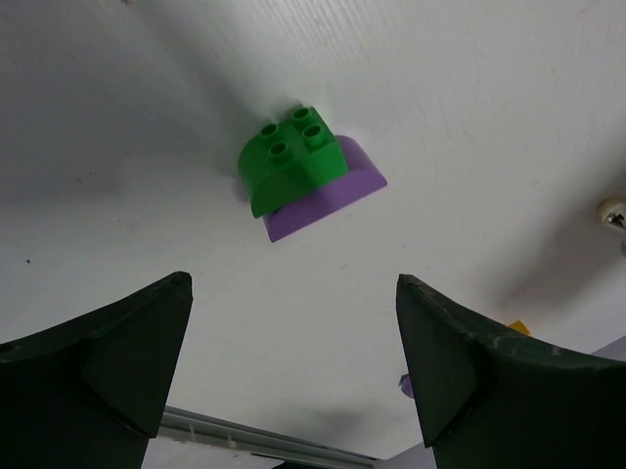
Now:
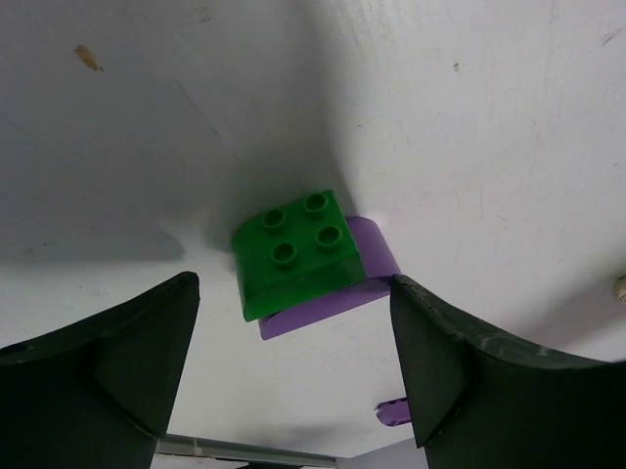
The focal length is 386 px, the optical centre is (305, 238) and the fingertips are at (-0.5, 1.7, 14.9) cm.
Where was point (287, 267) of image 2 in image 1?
[281, 161]
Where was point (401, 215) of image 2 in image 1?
[377, 133]
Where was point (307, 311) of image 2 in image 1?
[305, 209]
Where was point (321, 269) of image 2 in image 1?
[309, 159]
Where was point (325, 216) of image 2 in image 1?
[309, 123]
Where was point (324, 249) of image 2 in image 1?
[310, 144]
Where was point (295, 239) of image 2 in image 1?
[287, 140]
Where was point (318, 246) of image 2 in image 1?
[305, 141]
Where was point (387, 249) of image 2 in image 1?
[371, 164]
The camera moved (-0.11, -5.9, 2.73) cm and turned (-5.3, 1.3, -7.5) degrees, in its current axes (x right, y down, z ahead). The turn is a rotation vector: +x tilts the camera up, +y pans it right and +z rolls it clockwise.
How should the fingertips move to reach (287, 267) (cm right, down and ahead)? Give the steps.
In image 1: (281, 161)
Lens distortion: small
With the camera's turn undone = (281, 161) rotated by (5.3, -1.3, 7.5) degrees = (284, 120)
Parallax in y = 120 - 267 = -147 px
Pixels from centre = 120 - 238 = -118 px
Depth = (focal length * move down - pixels from centre * move ahead) / parallax = (386 * (-5.9) - (-118) * 2.73) / (-147) = (-2277.4 - (-322.14)) / (-147) = -1955.26 / (-147) = 13.3 cm
Right of the camera = (x - centre x) * depth / focal length = (287 - 305) * 13.3 / 386 = -0.6 cm
Down from the camera = (y - centre y) * depth / focal length = (267 - 238) * 13.3 / 386 = 1.0 cm
From the fingertips = (right, down, depth) - fingertips = (-0.6, 1.0, 13.3) - (-0.5, 1.7, 14.9) = (-0.1, -0.7, -1.6) cm
Between the fingers? maybe
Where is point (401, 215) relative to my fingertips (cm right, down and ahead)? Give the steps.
In image 1: (377, 133)
Lens distortion: small
With the camera's turn undone = (377, 133) rotated by (5.3, -1.3, 7.5) degrees = (386, 104)
Parallax in y = 104 - 215 = -111 px
Pixels from centre = 104 - 238 = -134 px
Depth = (focal length * move down - pixels from centre * move ahead) / parallax = (386 * (-5.9) - (-134) * 2.73) / (-111) = (-2277.4 - (-365.82)) / (-111) = -1911.58 / (-111) = 17.2 cm
Right of the camera = (x - centre x) * depth / focal length = (401 - 305) * 17.2 / 386 = 4.3 cm
Down from the camera = (y - centre y) * depth / focal length = (215 - 238) * 17.2 / 386 = -1.0 cm
From the fingertips = (right, down, depth) - fingertips = (4.3, -1.0, 17.2) - (-0.5, 1.7, 14.9) = (4.8, -2.7, 2.3) cm
Between the fingers? no
